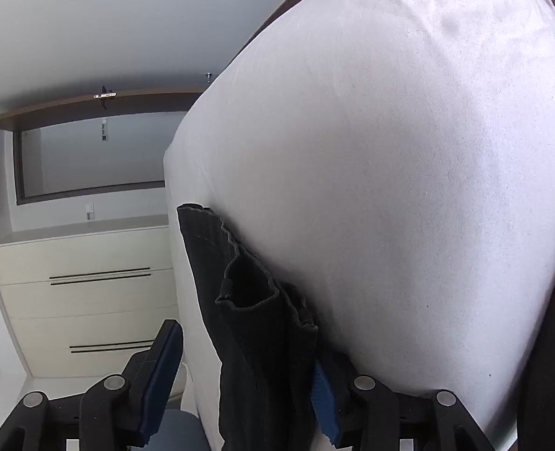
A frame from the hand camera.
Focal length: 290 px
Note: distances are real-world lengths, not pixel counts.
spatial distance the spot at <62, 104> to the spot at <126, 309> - 188 cm
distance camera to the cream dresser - 209 cm
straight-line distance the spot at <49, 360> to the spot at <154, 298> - 136 cm
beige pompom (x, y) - No beige pompom visible
